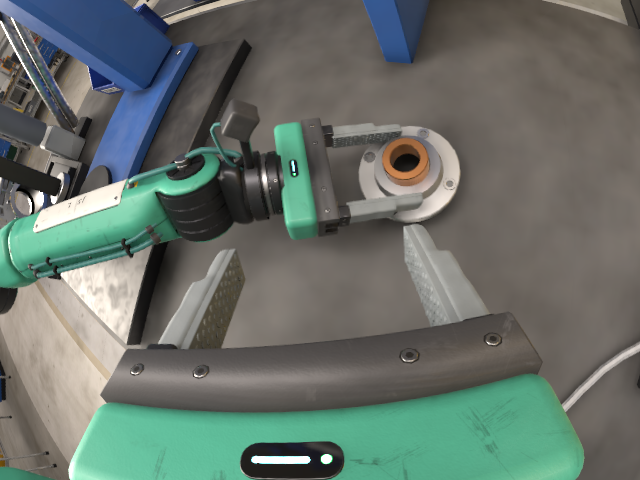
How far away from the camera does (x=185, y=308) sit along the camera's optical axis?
0.394ft

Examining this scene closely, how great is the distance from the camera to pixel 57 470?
78.61 inches

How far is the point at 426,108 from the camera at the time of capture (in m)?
0.362

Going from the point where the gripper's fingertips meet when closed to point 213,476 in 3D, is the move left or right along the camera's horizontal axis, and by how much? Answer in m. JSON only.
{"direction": "left", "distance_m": 0.020}

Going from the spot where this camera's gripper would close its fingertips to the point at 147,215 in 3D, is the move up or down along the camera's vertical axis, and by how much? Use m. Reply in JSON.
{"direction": "up", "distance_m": 0.031}

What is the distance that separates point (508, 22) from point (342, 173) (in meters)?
0.342

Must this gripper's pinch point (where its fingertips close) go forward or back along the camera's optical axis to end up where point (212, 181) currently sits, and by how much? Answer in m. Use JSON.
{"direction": "forward", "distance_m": 0.113}

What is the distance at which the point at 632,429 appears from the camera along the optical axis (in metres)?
0.189

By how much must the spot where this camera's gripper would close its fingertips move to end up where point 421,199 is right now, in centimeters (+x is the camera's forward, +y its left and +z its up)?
(13.3, -9.7, 4.6)

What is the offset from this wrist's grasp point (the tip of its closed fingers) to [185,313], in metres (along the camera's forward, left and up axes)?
(-0.048, 0.053, -0.021)

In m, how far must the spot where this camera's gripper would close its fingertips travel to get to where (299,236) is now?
0.145

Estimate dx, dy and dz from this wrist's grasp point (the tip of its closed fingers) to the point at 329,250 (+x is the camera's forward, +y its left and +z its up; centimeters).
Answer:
(20.8, -1.0, -0.5)

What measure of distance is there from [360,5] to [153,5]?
415.8cm

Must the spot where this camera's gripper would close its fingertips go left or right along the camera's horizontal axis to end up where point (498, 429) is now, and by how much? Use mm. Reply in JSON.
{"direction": "right", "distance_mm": 32}

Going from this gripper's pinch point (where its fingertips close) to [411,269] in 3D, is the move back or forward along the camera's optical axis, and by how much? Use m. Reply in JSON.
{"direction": "back", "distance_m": 0.018}

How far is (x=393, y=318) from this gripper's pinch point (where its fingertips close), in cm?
19.6

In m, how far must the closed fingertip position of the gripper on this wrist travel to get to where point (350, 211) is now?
0.137

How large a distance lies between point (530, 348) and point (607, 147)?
37.7 centimetres

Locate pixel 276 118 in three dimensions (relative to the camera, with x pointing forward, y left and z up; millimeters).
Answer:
(447, 64, 177)

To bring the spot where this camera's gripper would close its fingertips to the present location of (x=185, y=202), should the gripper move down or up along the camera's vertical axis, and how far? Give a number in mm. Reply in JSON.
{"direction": "up", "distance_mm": 41}
